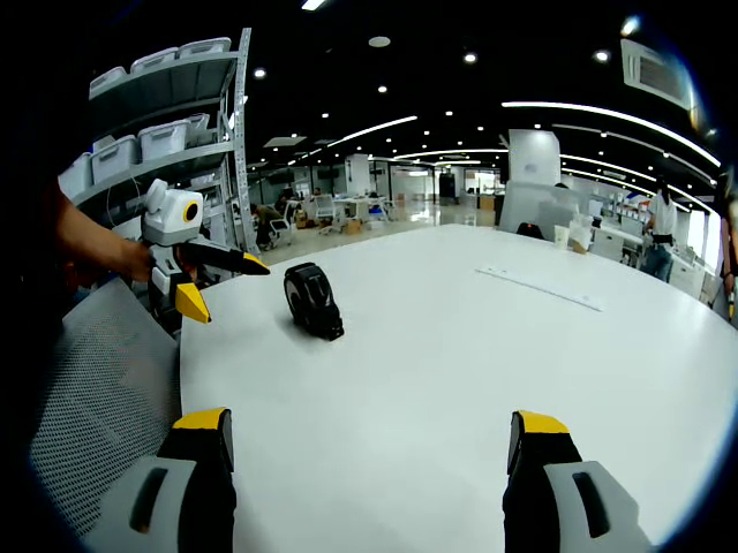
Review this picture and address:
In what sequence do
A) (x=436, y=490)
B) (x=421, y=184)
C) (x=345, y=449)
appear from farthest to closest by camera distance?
(x=421, y=184) → (x=345, y=449) → (x=436, y=490)

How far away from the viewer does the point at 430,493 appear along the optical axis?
12.0 centimetres

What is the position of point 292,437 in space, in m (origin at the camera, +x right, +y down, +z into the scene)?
(-0.066, 0.119, 0.169)

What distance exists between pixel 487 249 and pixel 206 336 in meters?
0.731

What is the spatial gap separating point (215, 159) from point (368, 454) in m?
1.227

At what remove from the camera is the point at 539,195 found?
89.6 cm

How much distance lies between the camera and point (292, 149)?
457.7 centimetres

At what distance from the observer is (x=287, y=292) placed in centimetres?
33.6

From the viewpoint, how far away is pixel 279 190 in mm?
4869

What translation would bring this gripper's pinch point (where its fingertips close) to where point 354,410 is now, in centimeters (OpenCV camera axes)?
(-2.0, 4.1, 7.2)

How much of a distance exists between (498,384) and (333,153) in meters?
5.895

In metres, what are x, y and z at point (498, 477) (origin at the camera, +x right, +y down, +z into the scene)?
(0.090, 0.132, 0.121)

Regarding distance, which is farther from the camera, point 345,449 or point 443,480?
point 345,449

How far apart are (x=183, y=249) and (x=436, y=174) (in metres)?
5.640

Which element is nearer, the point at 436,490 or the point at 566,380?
the point at 436,490

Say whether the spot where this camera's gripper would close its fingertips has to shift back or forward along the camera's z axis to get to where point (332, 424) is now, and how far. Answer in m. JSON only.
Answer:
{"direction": "forward", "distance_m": 0.058}

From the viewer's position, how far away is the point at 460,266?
53.6cm

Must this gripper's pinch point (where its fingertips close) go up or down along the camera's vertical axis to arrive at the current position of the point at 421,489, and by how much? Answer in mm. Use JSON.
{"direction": "down", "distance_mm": 71}

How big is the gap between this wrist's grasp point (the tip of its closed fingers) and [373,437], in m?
0.069

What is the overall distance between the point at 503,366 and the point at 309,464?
0.697 feet

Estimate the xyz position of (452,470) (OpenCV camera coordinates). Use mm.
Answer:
(57, 127, 135)

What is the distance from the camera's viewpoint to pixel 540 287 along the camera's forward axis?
0.409 meters

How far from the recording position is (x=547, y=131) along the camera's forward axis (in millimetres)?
3436

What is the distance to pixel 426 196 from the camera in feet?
16.403

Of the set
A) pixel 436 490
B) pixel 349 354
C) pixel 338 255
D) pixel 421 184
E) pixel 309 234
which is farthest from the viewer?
pixel 421 184

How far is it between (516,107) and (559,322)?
4903 mm

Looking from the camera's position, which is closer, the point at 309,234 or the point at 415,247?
the point at 415,247
